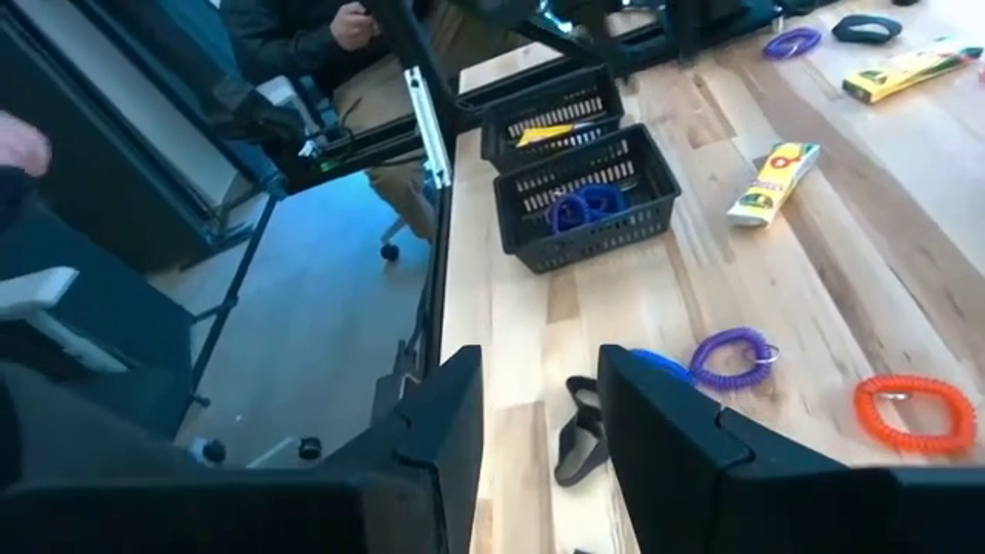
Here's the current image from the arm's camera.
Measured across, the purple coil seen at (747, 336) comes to 5.7cm.
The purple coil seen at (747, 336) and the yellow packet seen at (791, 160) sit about 16.8cm from each other.
